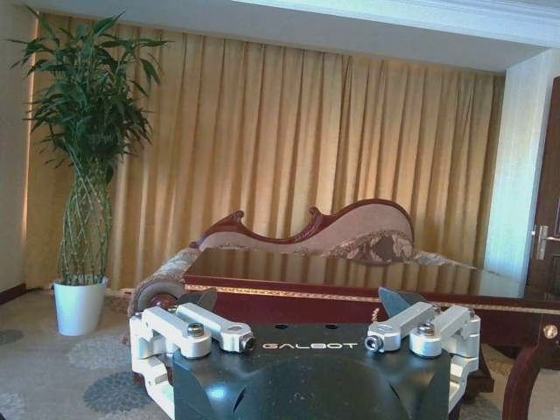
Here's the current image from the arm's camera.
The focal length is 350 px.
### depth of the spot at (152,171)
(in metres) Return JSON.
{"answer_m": 3.02}

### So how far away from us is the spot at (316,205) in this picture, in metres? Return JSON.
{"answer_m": 3.16}

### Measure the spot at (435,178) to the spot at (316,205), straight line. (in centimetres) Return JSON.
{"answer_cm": 121}

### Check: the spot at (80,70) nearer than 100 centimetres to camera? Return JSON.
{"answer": false}

